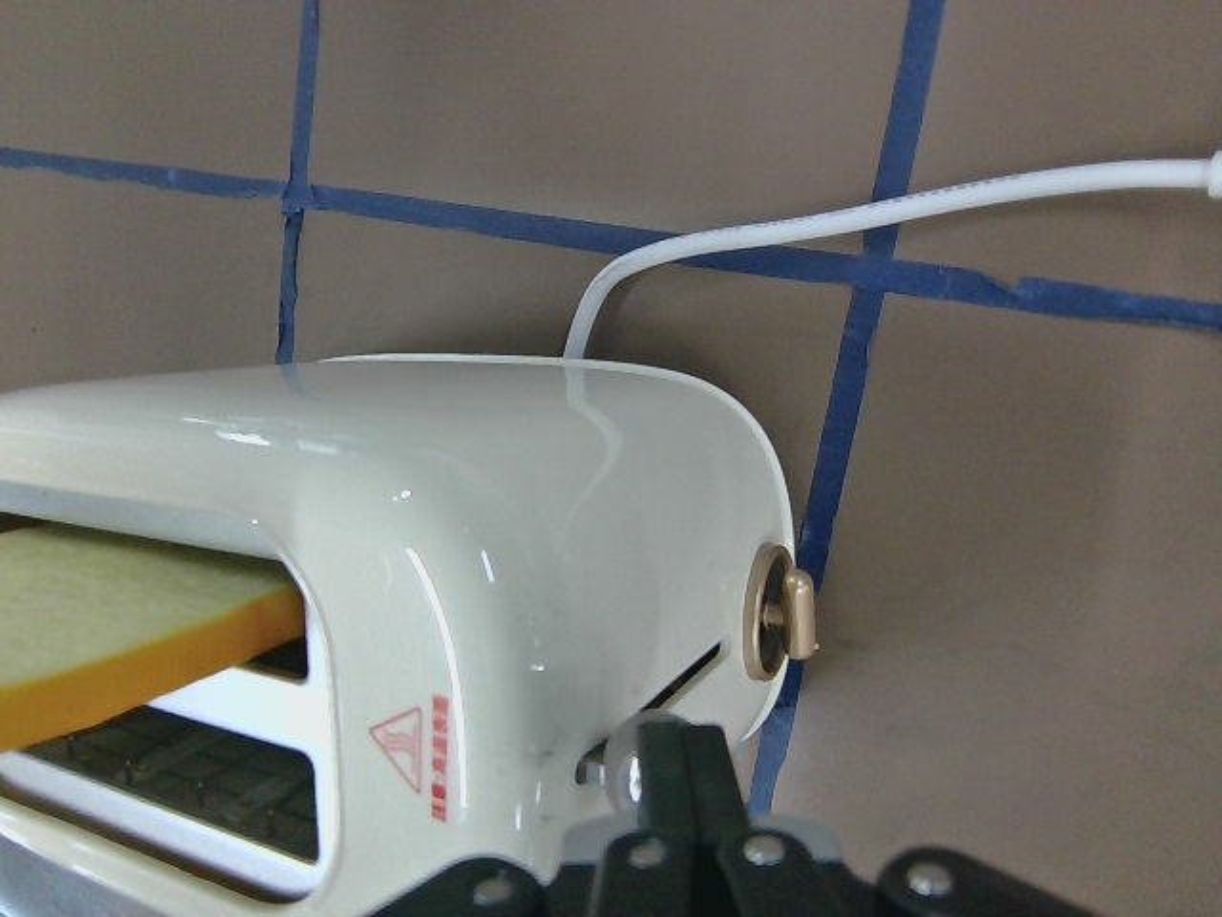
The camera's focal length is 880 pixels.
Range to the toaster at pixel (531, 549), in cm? ~16.4 centimeters
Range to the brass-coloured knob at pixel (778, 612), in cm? ~25.0 centimeters
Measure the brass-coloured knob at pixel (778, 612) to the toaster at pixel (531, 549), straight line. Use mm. ~109 millimeters
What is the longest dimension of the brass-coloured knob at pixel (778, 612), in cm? ~3.7 centimeters
